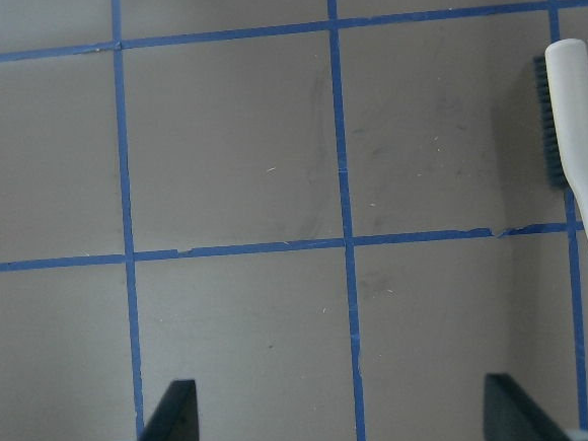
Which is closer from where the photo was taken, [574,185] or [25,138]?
[574,185]

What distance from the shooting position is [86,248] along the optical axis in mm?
535

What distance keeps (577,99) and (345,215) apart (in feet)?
0.827

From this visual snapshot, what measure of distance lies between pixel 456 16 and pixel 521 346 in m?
0.362

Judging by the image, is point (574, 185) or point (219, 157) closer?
point (574, 185)

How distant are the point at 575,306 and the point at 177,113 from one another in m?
0.481

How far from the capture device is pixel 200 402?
52.7cm

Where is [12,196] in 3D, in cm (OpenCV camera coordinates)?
(-32.1, -2.8, 54.1)

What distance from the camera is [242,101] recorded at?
0.521 meters

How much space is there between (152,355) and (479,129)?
43.7cm

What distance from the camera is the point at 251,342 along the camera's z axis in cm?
52.3

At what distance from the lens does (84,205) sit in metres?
0.535

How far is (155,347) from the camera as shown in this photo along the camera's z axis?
0.530 metres

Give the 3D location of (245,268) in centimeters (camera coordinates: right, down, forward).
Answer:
(-5.3, 5.3, 52.2)

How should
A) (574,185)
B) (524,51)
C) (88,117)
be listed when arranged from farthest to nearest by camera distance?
1. (88,117)
2. (524,51)
3. (574,185)

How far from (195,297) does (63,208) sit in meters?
0.181

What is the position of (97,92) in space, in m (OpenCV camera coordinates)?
(-0.221, -0.144, 0.533)

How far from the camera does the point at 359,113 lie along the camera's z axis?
51.2 cm

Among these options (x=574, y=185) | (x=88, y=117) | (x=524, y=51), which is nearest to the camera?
(x=574, y=185)

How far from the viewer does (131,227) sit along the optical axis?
53.1 cm

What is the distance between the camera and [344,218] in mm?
515

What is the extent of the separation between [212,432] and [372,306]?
0.227 meters

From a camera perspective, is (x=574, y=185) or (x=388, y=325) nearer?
(x=574, y=185)
